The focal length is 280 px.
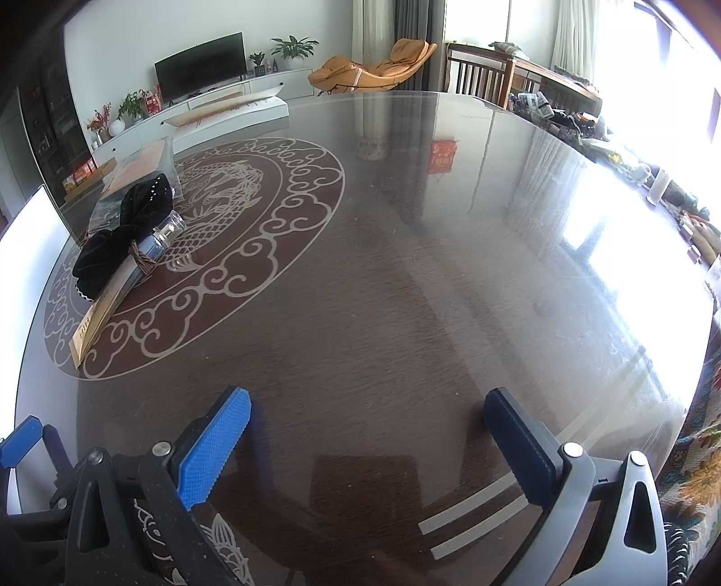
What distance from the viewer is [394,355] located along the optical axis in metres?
0.130

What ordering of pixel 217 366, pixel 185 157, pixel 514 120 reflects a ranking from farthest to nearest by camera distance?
pixel 514 120
pixel 185 157
pixel 217 366

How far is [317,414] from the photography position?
0.372ft

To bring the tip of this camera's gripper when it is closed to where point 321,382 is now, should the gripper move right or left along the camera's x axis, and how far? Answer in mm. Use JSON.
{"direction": "left", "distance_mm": 21}

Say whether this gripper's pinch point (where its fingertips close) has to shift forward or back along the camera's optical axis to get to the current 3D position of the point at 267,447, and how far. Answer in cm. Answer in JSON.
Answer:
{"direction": "back", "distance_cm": 2.5}

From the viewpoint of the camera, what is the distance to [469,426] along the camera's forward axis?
0.109 metres

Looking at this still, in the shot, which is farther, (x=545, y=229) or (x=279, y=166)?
(x=279, y=166)

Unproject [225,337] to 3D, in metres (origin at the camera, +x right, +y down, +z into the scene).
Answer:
(-0.074, 0.014, 0.134)

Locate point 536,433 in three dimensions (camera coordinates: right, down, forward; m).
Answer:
(0.057, 0.041, 0.073)

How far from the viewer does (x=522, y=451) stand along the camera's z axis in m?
0.074

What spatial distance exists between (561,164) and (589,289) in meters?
0.275

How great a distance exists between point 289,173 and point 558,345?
10.14 inches

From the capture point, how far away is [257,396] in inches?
4.61

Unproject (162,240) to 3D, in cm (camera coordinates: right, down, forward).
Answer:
(-14.9, -5.2, 15.9)

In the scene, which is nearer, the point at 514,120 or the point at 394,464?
the point at 394,464

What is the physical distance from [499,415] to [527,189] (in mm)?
243

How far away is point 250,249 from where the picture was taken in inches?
6.79

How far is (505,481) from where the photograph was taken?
93 mm

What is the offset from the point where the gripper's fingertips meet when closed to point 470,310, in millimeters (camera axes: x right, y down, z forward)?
(56, -36, 15)

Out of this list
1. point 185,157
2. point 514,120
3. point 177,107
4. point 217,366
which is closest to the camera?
point 217,366

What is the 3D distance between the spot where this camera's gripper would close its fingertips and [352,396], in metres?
0.013

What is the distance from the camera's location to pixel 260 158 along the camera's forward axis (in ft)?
0.853

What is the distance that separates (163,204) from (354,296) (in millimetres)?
163

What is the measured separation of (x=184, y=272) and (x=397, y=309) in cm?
14.6

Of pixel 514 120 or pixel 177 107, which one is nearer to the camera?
pixel 514 120

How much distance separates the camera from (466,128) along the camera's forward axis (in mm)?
334

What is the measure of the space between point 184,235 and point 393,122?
314 millimetres
